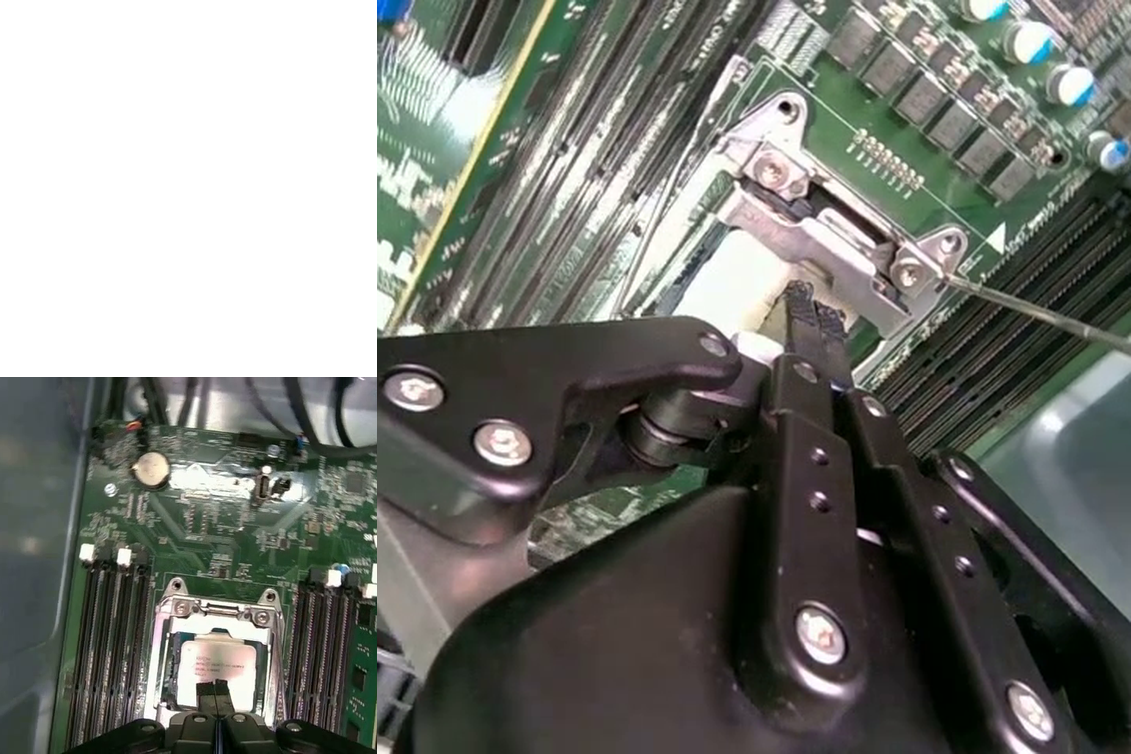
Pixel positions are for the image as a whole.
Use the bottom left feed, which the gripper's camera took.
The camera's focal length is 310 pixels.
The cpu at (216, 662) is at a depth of 0.175 m.
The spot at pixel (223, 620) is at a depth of 0.178 m.
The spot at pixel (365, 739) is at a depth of 0.152 m.
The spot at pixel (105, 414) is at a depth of 0.203 m.
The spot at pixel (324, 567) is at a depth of 0.183 m.
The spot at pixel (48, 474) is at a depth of 0.150 m.
